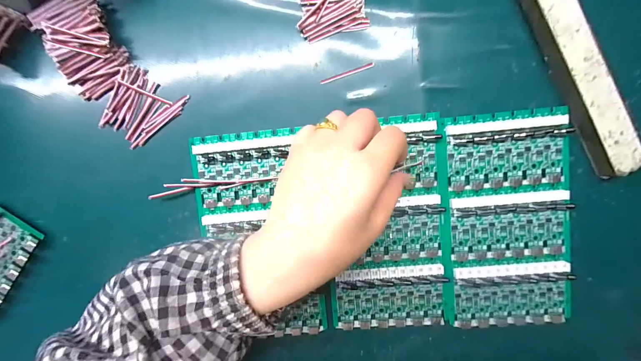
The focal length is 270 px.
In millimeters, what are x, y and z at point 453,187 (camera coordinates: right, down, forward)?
(117, 6, 239)

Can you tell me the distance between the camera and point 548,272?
239 millimetres

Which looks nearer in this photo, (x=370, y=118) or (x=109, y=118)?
(x=370, y=118)

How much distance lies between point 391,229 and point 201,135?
19.0 cm

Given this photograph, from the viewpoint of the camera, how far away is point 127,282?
6.98 inches

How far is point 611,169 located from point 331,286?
0.824 feet

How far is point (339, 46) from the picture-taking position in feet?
0.76

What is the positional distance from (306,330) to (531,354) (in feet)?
0.67

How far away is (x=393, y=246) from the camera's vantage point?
24.6 centimetres

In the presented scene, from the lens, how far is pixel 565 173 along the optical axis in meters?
0.23

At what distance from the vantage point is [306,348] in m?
0.26

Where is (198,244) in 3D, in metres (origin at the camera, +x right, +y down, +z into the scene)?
(-0.091, 0.048, 0.203)

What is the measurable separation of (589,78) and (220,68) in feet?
0.98

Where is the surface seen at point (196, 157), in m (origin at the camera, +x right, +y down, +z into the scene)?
(-0.110, -0.021, 0.242)

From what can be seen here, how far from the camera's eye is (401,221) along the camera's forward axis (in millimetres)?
243

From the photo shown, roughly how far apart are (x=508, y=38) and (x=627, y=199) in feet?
0.57

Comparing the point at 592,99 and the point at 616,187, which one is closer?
the point at 592,99

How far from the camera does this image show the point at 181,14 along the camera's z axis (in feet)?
0.77

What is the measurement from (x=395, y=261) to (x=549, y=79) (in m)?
0.20

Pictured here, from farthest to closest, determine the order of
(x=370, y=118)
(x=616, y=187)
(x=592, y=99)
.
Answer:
(x=616, y=187), (x=592, y=99), (x=370, y=118)

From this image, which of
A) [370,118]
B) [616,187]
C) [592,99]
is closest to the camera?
[370,118]

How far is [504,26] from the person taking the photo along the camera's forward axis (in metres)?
0.23
